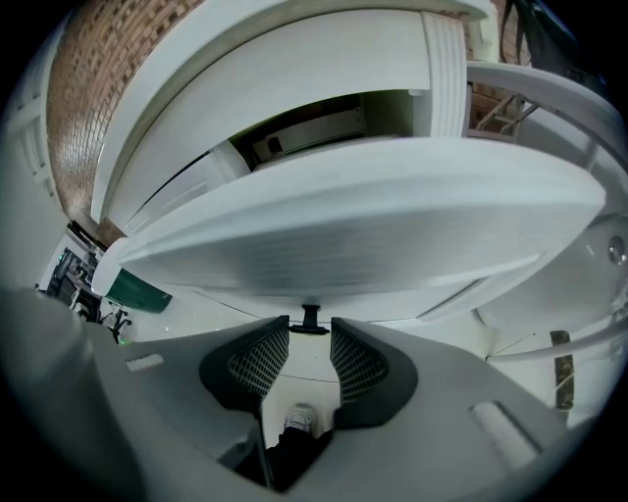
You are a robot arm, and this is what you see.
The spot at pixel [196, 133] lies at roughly 6in from the camera.
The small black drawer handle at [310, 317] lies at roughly 4in from the camera.
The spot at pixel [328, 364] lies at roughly 19in from the camera.
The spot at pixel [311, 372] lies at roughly 19in from the camera.
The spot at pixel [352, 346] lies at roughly 3in from the camera.
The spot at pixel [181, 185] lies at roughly 8in from the camera.
